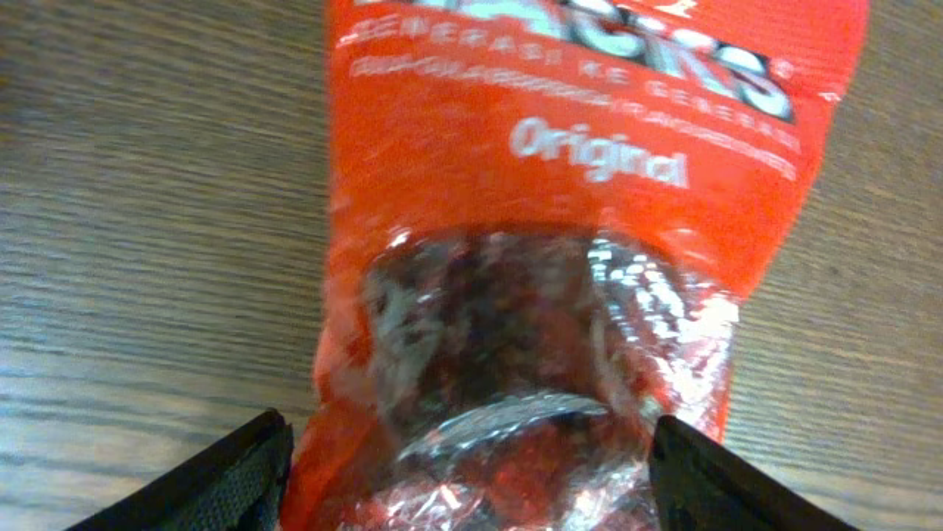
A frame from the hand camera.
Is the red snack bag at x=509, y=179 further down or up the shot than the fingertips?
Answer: The red snack bag at x=509, y=179 is further up in the shot.
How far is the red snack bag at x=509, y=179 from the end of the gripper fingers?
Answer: The gap is 5.2 centimeters.
